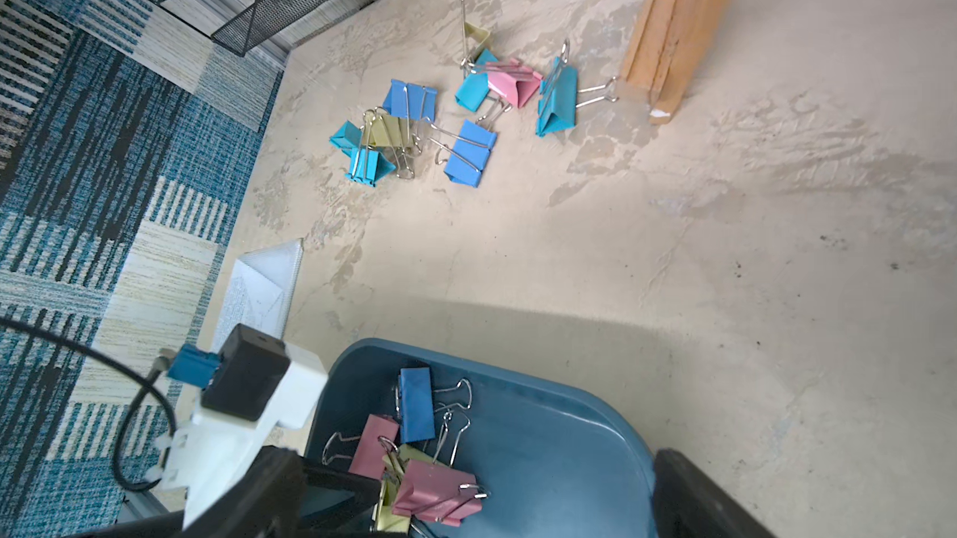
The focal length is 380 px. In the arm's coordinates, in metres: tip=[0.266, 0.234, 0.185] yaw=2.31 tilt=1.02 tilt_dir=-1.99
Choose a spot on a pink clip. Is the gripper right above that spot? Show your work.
Pink clip: pixel (373, 455)
Where the gripper would land: (634, 460)
Gap right in the picture ≈ -0.184 m
Gap up in the picture ≈ 0.000 m
Picture right, in the arm's axes = (cos(yaw), sin(yaw)) = (cos(2.31), sin(2.31)) = (-0.674, 0.739)
Picture up, in the arm's axes = (-sin(yaw), cos(yaw)) = (-0.739, -0.674)
Move = gap right × picture right + gap up × picture up = -0.184 × (-0.674, 0.739) + 0.000 × (-0.739, -0.674) = (0.124, -0.136) m
Target = tip + move = (0.266, 0.234) + (0.124, -0.136) = (0.390, 0.098) m
Distance to move = √(0.124² + (-0.136)²) = 0.184 m
Lined up (within 0.02 m)? 0.184 ≥ 0.02, so no
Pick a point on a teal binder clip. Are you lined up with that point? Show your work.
Teal binder clip: pixel (347, 138)
Where the gripper would land: (634, 460)
Gap right in the picture ≈ -0.241 m
Gap up in the picture ≈ 0.290 m
Picture right, in the arm's axes = (cos(yaw), sin(yaw)) = (cos(2.31), sin(2.31)) = (-0.674, 0.739)
Picture up, in the arm's axes = (-sin(yaw), cos(yaw)) = (-0.739, -0.674)
Move = gap right × picture right + gap up × picture up = -0.241 × (-0.674, 0.739) + 0.290 × (-0.739, -0.674) = (-0.052, -0.374) m
Target = tip + move = (0.266, 0.234) + (-0.052, -0.374) = (0.214, -0.140) m
Distance to move = √((-0.052)² + (-0.374)²) = 0.378 m
Lined up (within 0.02 m)? 0.378 ≥ 0.02, so no
